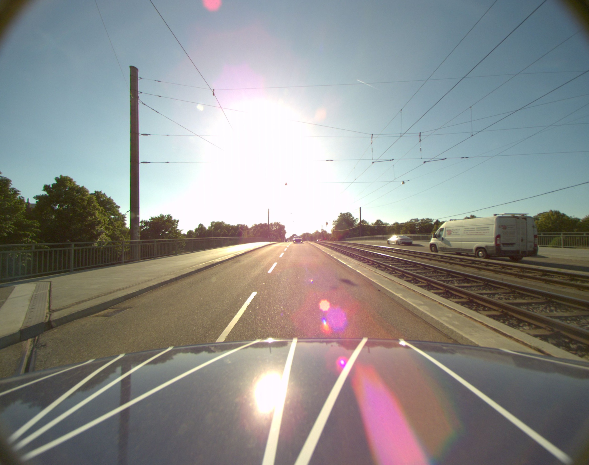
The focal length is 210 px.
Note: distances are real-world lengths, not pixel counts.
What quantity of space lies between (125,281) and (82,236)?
110 ft

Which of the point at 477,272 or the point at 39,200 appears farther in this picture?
the point at 39,200

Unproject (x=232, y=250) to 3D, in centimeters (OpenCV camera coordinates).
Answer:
(-631, 155, 2079)

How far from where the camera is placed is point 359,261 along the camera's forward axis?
10.9 metres

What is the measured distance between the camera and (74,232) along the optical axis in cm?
2853

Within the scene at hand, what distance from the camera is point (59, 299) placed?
5.34 meters

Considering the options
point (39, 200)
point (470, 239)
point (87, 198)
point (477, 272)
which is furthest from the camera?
point (87, 198)

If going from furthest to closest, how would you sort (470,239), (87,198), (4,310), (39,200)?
(87,198)
(39,200)
(470,239)
(4,310)

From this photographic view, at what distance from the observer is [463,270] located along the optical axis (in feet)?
25.0

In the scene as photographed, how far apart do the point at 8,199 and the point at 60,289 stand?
28.4 meters

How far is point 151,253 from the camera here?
12898mm

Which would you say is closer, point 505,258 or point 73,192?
point 505,258

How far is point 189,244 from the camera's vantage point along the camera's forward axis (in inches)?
689

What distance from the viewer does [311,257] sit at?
14.6 meters

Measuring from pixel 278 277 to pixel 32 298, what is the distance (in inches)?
268

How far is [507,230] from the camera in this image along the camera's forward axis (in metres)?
10.2

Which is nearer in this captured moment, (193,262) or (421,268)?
(421,268)

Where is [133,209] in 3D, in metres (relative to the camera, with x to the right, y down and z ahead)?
(-9.28, -1.44, 11.87)

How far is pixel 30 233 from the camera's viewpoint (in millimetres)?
21941

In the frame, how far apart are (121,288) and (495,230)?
1654 centimetres

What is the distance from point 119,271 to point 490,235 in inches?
732

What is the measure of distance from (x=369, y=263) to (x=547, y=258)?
802 centimetres

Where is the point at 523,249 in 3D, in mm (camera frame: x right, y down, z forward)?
(10486, 661, 9516)
